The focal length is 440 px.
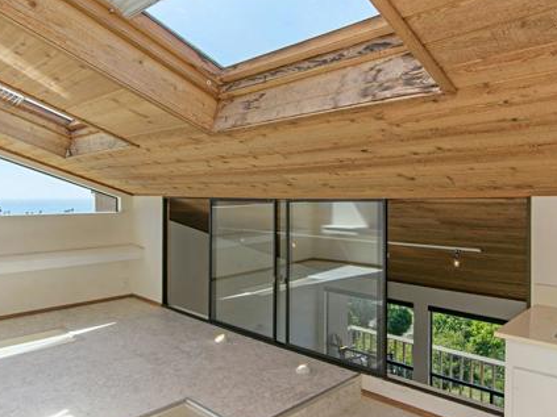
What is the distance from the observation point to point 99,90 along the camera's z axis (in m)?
2.77

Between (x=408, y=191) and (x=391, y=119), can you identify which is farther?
(x=408, y=191)

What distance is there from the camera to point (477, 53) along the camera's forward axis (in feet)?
4.94

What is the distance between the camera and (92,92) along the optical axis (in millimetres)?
2844

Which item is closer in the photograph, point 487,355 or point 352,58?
point 352,58

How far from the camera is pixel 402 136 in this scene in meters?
2.27

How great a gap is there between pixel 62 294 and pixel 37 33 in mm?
4406

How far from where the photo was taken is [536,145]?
203 cm

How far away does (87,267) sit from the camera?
19.7 ft

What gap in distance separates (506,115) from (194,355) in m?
3.39

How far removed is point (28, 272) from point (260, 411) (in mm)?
3830

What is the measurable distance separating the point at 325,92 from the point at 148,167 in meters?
2.77

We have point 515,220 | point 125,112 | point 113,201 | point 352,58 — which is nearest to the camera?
point 352,58

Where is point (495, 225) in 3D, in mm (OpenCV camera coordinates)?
(1934, 149, 3822)

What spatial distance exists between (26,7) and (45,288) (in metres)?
4.44

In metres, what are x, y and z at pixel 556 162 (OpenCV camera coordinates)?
(1.42, -0.24, 2.17)

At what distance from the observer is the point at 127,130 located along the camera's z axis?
11.2ft

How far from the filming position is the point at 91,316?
17.9 feet

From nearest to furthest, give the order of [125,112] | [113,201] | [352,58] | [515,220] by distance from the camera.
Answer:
[352,58]
[125,112]
[515,220]
[113,201]

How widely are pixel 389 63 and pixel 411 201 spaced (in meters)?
1.85

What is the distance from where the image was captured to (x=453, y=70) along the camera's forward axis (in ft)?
5.37

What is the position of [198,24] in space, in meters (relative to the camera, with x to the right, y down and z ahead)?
(-0.41, -0.94, 2.20)

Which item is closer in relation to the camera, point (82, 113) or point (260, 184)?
point (82, 113)
